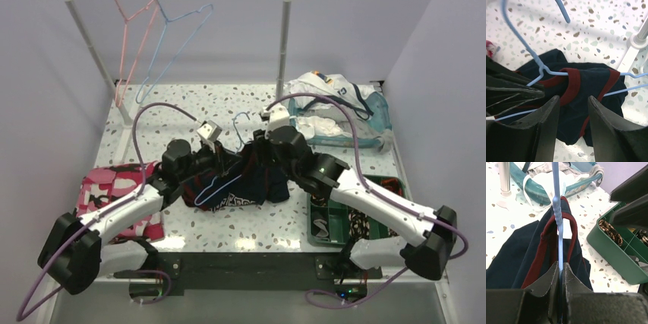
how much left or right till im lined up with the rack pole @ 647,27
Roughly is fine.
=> Right by 7 inches.
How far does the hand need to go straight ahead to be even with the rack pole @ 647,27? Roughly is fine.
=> 9 inches.
